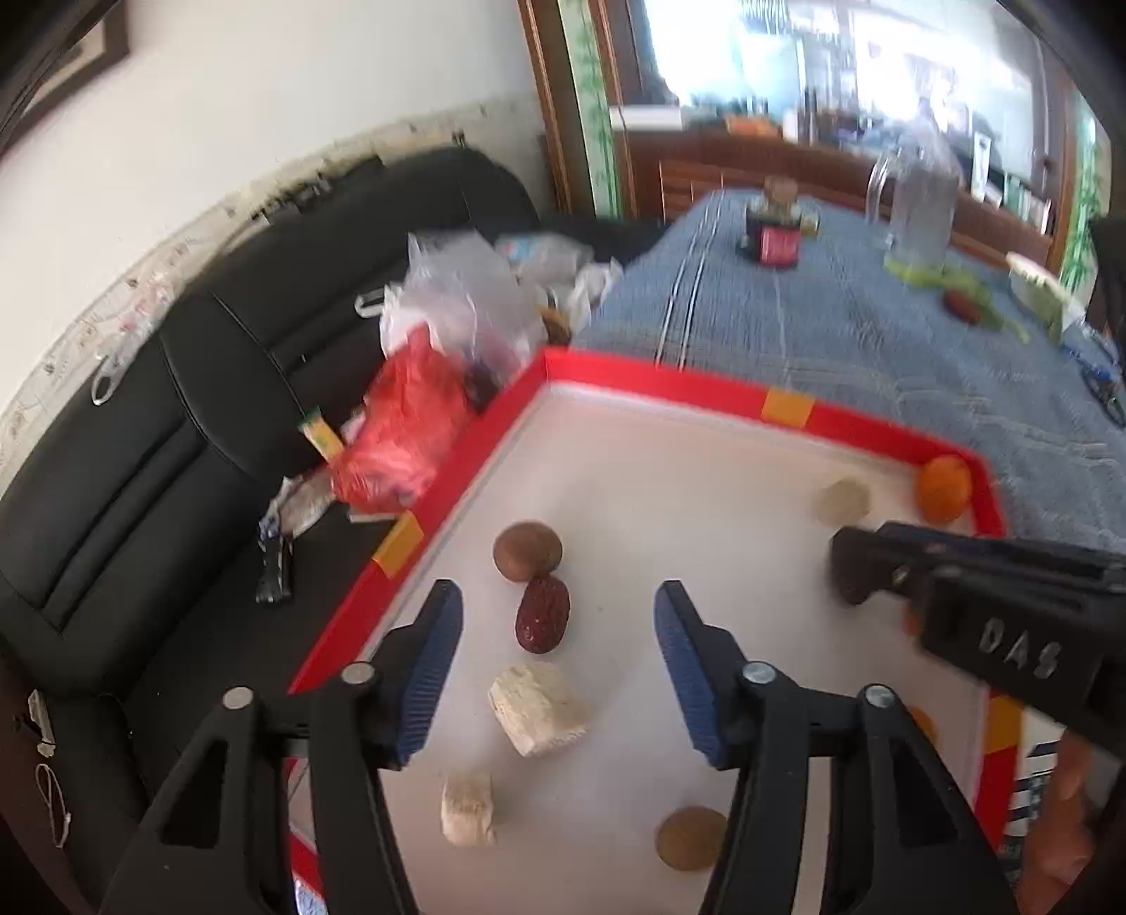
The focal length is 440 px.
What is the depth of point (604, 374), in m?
0.23
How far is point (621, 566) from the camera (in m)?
0.17
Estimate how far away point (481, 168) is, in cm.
95.5
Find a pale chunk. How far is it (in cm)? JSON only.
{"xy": [537, 708], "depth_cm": 11.5}
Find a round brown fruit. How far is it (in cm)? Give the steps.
Location: (526, 551)
Endpoints: (495, 563), (559, 538)
Apparent size = √((559 - 495)² + (563 - 538)²) = 69 px
Real size ≈ 2.6 cm
Distance from the camera = focal length × real size / apparent size = 440 × 2.6 / 69 = 16.6 cm
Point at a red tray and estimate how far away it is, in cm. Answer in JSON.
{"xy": [637, 377], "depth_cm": 22.2}
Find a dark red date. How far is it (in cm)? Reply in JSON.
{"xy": [542, 614], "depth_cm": 14.4}
